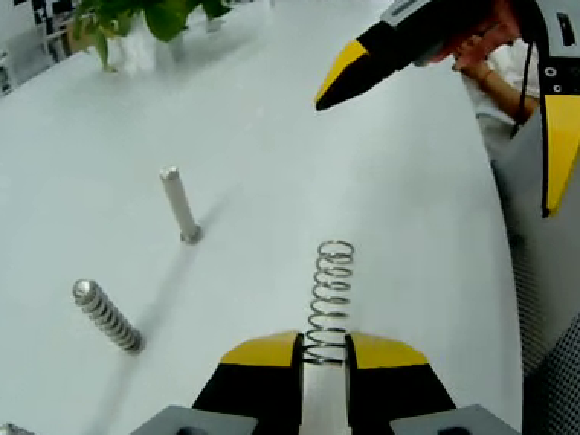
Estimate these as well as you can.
Prompt: What is the distance between the camera and the spring near x=330, y=293?
Options: 28.4 centimetres | 19.3 centimetres
Response: 19.3 centimetres

Prompt: camera to the surface at x=412, y=324 distance pls
Options: 17.3 centimetres | 11.0 centimetres | 4.4 centimetres | 6.9 centimetres
Response: 17.3 centimetres

Prompt: Order the surface at x=559, y=290 and the surface at x=402, y=98 by distance to the camera: which is closest?
Options: the surface at x=402, y=98 | the surface at x=559, y=290
Response: the surface at x=559, y=290

Prompt: Work out whether the surface at x=150, y=324 or the surface at x=364, y=109 is the more distant one.
Options: the surface at x=364, y=109 | the surface at x=150, y=324
Response: the surface at x=364, y=109

Prompt: What distance separates the surface at x=544, y=312 from the camera?
Options: 4.3 centimetres | 6.7 centimetres | 16.3 centimetres | 10.5 centimetres
Response: 16.3 centimetres

